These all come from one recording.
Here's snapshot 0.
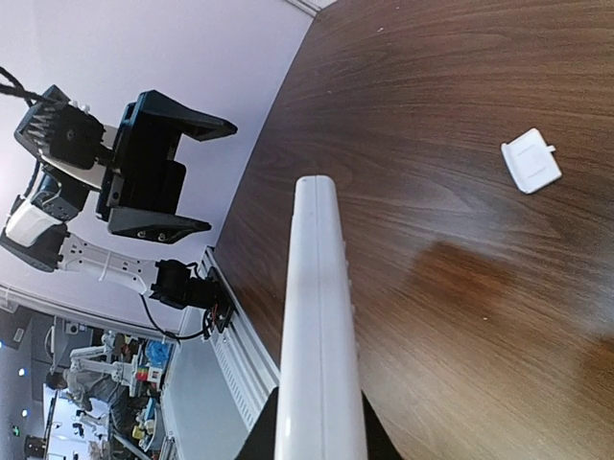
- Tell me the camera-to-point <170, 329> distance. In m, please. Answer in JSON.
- {"answer_m": 0.844}
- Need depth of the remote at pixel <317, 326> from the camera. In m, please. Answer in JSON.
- {"answer_m": 0.068}
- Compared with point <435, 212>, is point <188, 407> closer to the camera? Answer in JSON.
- {"answer": false}
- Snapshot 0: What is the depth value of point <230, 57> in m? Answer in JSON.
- {"answer_m": 0.743}
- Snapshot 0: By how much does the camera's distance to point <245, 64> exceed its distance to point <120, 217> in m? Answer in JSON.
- {"answer_m": 0.557}
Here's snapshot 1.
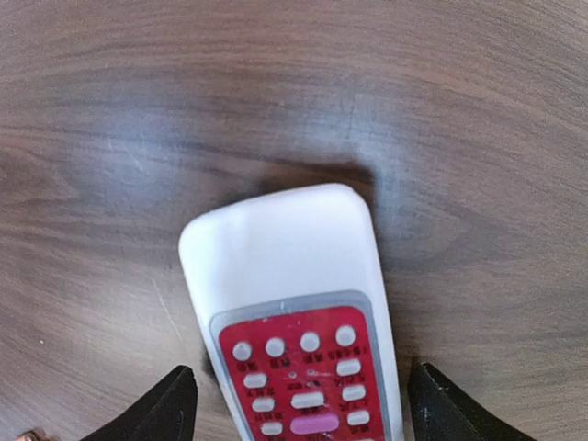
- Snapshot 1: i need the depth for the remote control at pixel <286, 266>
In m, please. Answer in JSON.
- {"answer_m": 0.078}
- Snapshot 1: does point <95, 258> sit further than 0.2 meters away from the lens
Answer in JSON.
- {"answer": false}
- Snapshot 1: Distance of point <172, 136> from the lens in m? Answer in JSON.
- {"answer_m": 0.096}
